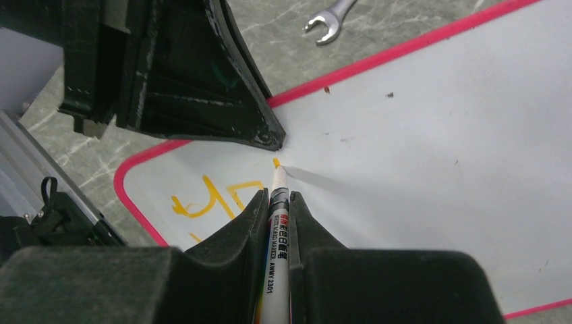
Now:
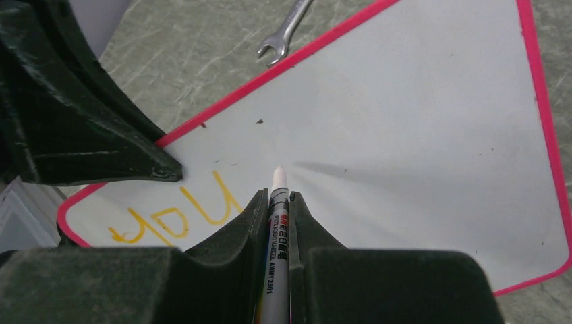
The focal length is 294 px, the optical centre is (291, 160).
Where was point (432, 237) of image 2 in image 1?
[509, 246]
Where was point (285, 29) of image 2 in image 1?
[340, 5]
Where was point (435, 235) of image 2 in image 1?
[513, 244]
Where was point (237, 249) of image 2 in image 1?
on the gripper
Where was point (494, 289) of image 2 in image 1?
[543, 302]
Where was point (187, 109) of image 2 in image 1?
hidden
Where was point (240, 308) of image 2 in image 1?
on the gripper
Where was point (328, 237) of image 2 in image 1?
on the gripper
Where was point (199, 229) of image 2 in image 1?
hidden
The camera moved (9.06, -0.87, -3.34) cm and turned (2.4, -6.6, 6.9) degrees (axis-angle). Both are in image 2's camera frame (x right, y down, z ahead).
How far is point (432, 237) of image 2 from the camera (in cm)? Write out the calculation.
Match in image 1: (509, 246)
Lens distortion: small
With the camera's turn undone = (509, 246) rotated by (-2.4, 6.6, -6.9) degrees = (581, 237)
Parallax in x = 581 - 432 = 149 px
Pixels from centre = 581 - 291 = 290 px
Depth = (focal length * move right - pixels from centre * move ahead) / parallax = (294 * 9.06 - 290 * (-3.34)) / 149 = (2663.64 - (-968.6)) / 149 = 3632.24 / 149 = 24.4 cm
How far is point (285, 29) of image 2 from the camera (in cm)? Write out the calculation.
Match in image 1: (340, 5)
Lens distortion: small
With the camera's turn undone = (340, 5) rotated by (-2.4, 6.6, -6.9) degrees = (356, 10)
Parallax in x = 356 - 285 = 71 px
Pixels from centre = 356 - 291 = 65 px
Depth = (focal length * move right - pixels from centre * move ahead) / parallax = (294 * 9.06 - 65 * (-3.34)) / 71 = (2663.64 - (-217.1)) / 71 = 2880.74 / 71 = 40.6 cm
